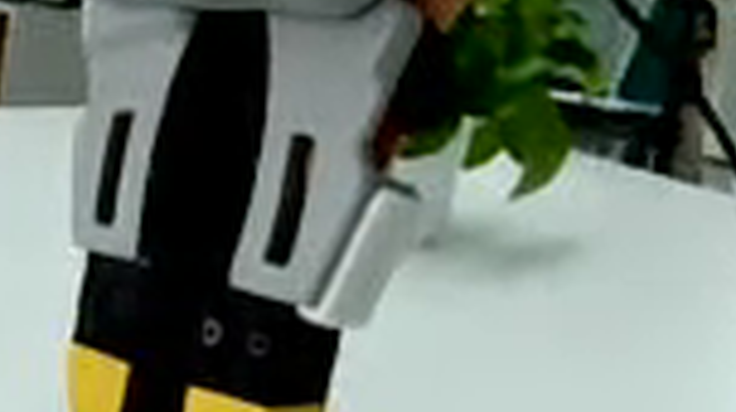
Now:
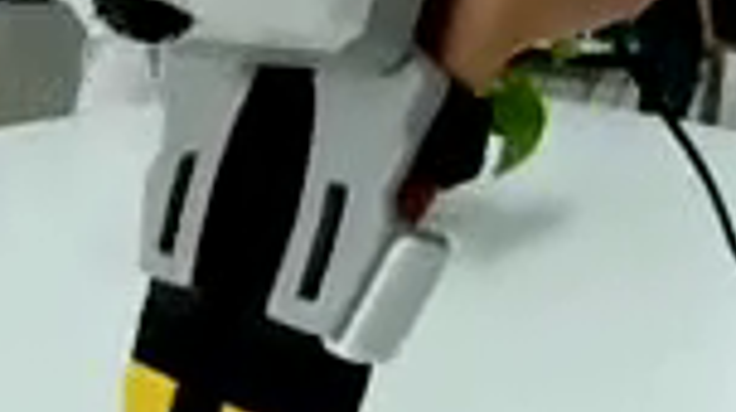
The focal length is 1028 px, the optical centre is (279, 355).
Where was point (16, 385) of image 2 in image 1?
[8, 330]
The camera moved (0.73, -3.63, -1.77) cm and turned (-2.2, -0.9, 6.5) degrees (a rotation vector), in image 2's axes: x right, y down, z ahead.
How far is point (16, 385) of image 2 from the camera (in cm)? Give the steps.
Match in image 1: (8, 330)
Lens distortion: small
With the camera's turn undone = (8, 330) rotated by (2.2, 0.9, -6.5) degrees = (22, 321)
Disparity in y = 321 − 385 = -64 px
Pixels from centre = 321 − 355 = -34 px
Depth = (focal length × move down − pixels from centre × move ahead) / disparity = (1028 × (-3.63) − (-34) × (-1.77)) / (-64) = (-3731.64 − 60.18) / (-64) = -3791.82 / (-64) = 59.2 cm
